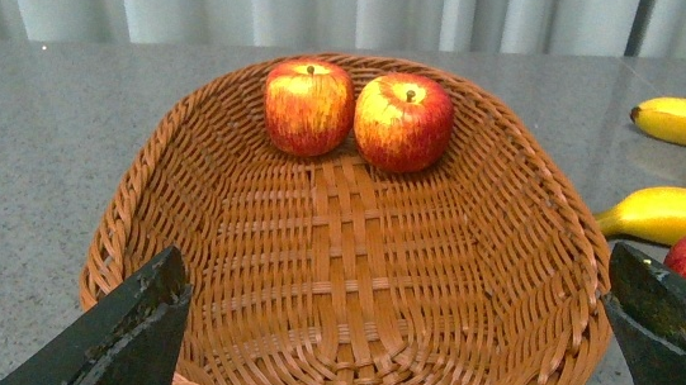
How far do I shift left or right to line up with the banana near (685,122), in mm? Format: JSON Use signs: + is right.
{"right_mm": 290}

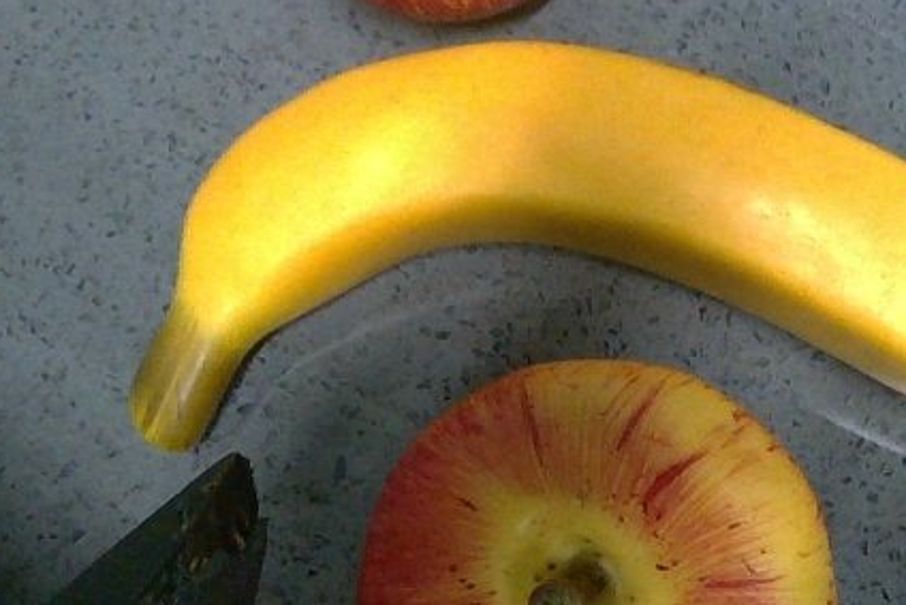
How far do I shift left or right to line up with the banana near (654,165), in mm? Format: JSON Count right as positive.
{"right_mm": 16}

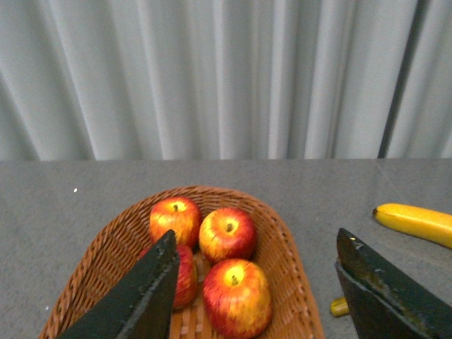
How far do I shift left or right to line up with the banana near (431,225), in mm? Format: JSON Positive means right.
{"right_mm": 278}

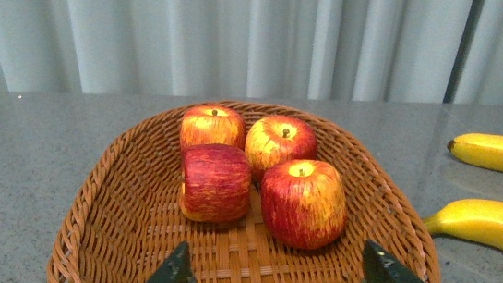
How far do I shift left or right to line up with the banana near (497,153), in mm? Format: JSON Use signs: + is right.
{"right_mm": 299}

